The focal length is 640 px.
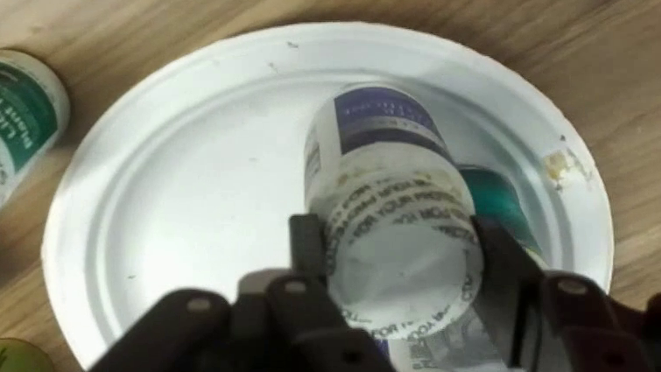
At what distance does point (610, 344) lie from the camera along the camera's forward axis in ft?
0.343

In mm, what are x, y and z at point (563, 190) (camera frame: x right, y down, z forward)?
(82, 1, 234)

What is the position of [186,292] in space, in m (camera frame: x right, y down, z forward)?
(-0.027, 0.020, 0.119)

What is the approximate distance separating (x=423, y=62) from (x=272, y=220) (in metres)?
0.092

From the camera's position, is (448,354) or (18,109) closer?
(18,109)

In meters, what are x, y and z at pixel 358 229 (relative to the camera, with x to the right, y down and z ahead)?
(0.006, 0.010, 0.153)

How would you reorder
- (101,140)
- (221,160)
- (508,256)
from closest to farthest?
(508,256), (101,140), (221,160)

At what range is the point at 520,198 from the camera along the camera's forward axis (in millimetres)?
248

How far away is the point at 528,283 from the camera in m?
0.136

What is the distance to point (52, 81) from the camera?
0.727 feet

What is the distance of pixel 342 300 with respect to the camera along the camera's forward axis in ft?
0.519

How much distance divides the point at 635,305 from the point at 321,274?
0.661 ft

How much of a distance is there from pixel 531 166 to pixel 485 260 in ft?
0.284

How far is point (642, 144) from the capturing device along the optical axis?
0.814 ft

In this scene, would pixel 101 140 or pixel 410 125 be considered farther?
pixel 101 140

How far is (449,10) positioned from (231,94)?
0.261ft

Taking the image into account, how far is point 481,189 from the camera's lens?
0.233m

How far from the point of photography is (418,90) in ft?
0.710

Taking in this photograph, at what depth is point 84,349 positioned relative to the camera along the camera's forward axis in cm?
26.9

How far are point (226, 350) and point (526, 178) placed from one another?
0.156 meters

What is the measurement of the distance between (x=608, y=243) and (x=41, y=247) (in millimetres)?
226

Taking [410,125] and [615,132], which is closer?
[410,125]

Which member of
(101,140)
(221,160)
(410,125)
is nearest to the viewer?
(410,125)
